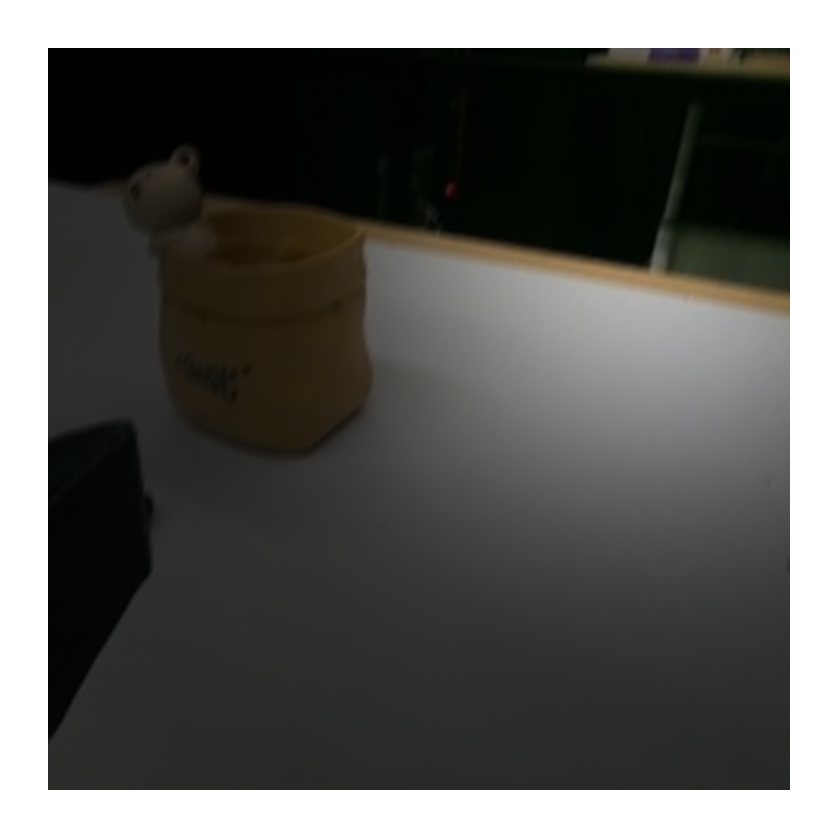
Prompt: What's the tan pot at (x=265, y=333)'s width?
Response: 7.8cm.

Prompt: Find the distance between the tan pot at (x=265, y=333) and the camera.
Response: 23.2cm.

